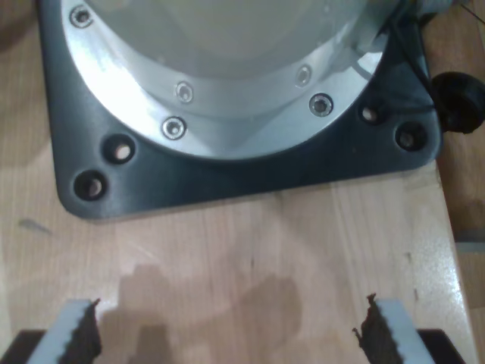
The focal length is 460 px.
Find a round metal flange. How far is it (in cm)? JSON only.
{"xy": [261, 124], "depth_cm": 16.6}
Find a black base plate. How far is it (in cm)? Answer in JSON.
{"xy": [354, 148], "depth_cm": 17.6}
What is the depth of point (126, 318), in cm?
17.3
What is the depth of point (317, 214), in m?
0.179
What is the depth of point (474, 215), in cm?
89.3
